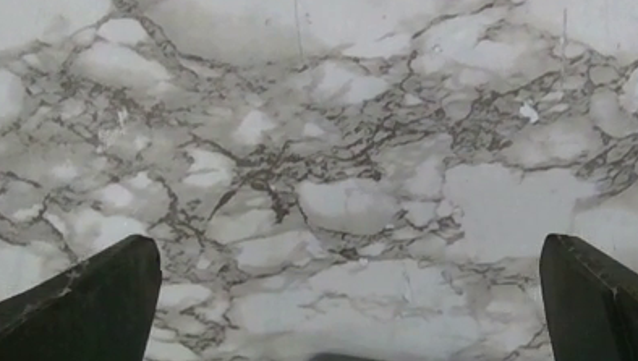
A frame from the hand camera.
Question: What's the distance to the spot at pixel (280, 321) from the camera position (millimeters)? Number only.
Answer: 287

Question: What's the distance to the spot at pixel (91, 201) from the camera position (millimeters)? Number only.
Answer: 281

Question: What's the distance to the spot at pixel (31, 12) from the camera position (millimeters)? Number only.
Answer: 275

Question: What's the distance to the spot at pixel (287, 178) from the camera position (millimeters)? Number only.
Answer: 282

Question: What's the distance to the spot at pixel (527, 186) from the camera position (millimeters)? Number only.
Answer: 285

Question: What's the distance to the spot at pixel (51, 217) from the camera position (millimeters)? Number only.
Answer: 281

